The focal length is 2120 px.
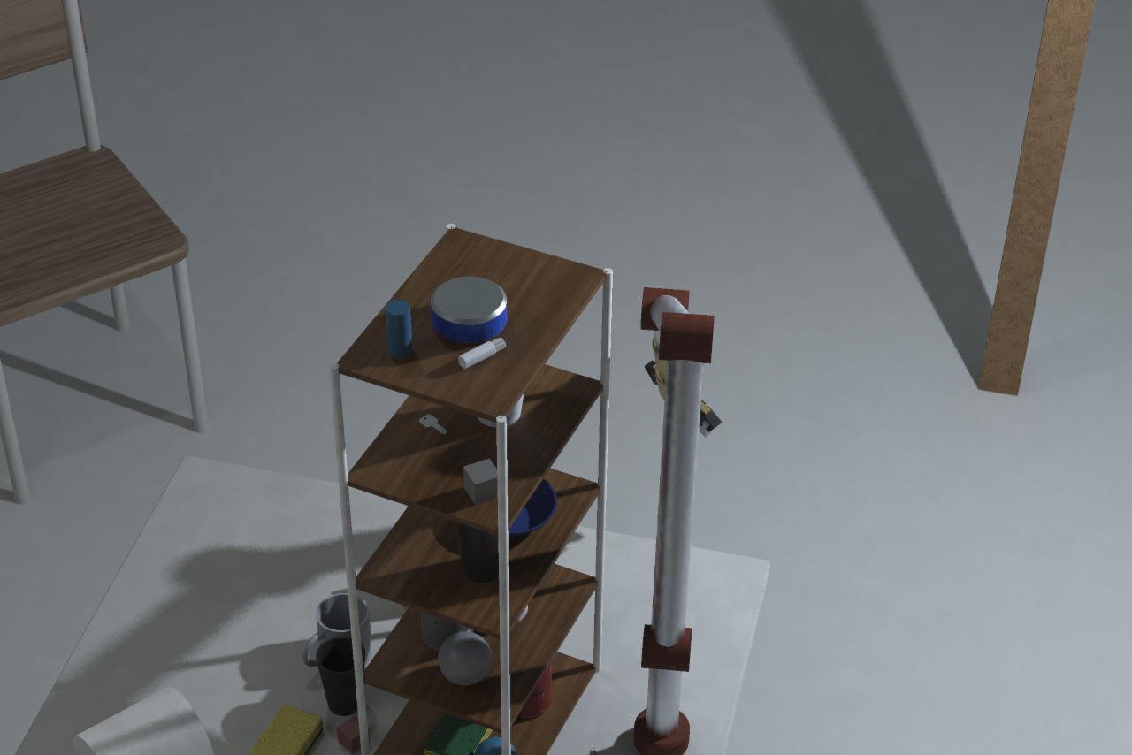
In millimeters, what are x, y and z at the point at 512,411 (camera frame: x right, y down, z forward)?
(-63, 40, 2495)

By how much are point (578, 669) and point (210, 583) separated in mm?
549

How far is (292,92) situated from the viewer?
5.197 metres

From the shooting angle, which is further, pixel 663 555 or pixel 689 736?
pixel 689 736

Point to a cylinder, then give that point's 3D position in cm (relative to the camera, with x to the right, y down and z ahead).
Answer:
[399, 329], at (-18.1, -5.2, 231.1)

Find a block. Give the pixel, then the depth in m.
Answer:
(481, 481), 2.390 m

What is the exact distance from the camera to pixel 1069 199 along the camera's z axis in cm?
488.7

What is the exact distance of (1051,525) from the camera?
407.6 centimetres

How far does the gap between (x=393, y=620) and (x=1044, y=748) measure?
130.3 centimetres

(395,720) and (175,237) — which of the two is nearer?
(395,720)

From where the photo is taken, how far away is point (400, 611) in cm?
298.9

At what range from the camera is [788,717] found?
370.8 centimetres

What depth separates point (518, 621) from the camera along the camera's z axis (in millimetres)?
2734

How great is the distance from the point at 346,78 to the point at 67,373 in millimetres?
1229

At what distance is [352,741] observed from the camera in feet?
9.110

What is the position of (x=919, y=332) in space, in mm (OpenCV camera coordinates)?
(751, -95, 4515)

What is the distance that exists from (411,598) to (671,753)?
465 millimetres

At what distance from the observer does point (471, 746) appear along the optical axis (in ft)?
9.058

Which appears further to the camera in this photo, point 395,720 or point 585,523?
point 585,523
